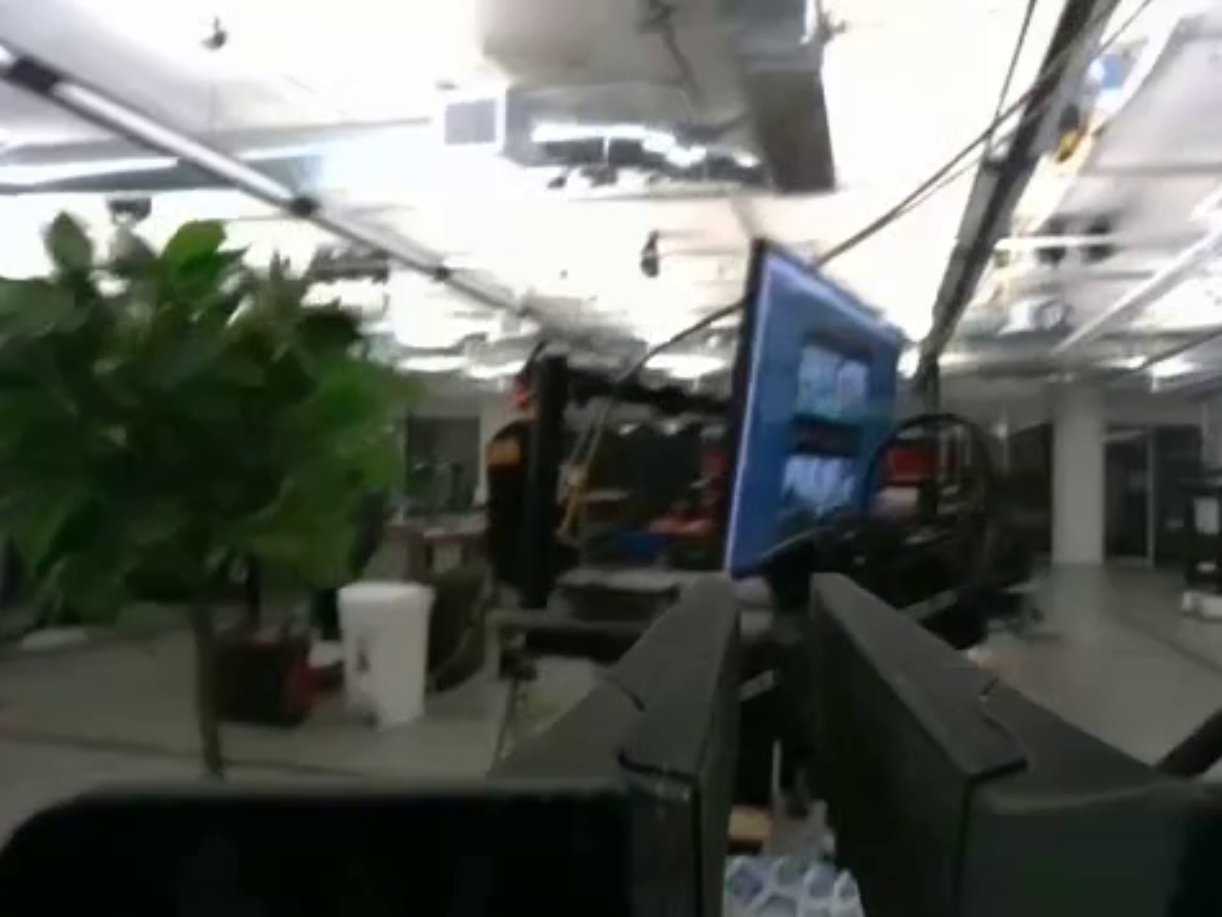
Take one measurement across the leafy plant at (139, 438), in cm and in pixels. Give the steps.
True size ≈ 16.8 cm
Endpoints: (23, 557), (302, 273)
Size in the image = sqrt((302 - 23)^2 + (557 - 273)^2) = 398 px
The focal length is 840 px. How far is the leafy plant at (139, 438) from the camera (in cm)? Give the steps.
Distance = focal length * true size / size in the image = 840 * 16.8 / 398 = 35.5 cm
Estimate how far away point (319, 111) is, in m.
3.981
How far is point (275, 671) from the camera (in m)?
3.810
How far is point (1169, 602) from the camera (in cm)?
495.3
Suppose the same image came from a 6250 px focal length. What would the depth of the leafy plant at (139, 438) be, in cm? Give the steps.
Distance = focal length * true size / size in the image = 6250 * 16.8 / 398 = 263.8 cm
